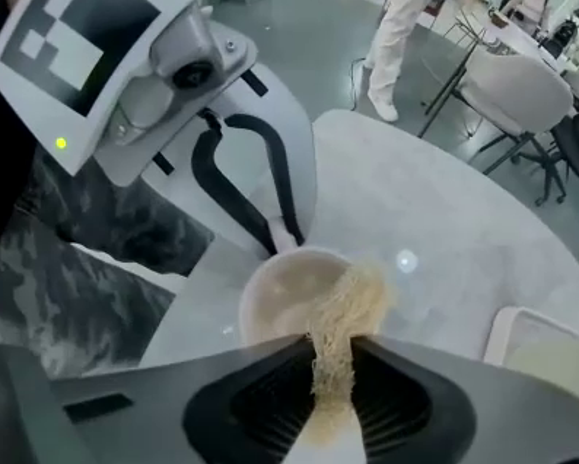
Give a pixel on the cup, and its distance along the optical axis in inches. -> [283, 292], 5.6 inches
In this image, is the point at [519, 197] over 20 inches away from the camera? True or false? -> true
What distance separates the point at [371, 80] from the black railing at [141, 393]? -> There isn't a black railing in this view.
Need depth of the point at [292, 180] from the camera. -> roughly 5.2 inches
